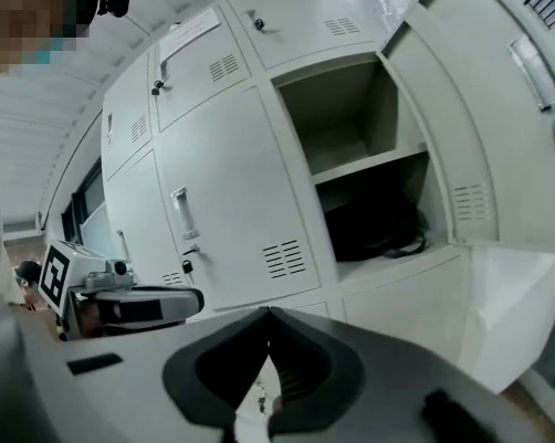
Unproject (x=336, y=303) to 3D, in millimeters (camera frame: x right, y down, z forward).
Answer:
(111, 150, 283)

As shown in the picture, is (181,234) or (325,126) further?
(325,126)

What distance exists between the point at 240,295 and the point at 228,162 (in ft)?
0.864

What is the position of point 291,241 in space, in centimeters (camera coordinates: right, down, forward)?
(2.4, 3.5, 29.0)

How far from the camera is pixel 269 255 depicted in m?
0.299

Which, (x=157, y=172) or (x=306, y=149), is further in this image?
(x=306, y=149)

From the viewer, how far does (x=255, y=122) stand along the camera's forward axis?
11.18 inches

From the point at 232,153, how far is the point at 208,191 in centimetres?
8.9

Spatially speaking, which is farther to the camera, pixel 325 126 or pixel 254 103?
pixel 325 126

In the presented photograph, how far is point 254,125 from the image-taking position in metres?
0.285

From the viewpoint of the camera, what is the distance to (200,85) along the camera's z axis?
303 mm

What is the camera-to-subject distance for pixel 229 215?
0.308 metres

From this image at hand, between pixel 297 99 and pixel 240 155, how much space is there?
226mm

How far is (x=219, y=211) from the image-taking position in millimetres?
311

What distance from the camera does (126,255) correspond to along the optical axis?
1.262 feet

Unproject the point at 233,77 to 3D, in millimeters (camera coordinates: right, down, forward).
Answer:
(-88, -307, 286)

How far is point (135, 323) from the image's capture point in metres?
0.103

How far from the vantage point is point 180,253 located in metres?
0.339

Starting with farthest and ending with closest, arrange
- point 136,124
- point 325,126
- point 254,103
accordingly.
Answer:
point 325,126
point 136,124
point 254,103

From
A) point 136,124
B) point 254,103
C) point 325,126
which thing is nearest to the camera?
point 254,103

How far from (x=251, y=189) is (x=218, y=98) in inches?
8.49

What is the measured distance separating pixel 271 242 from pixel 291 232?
0.132 feet

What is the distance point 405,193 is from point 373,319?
343 millimetres
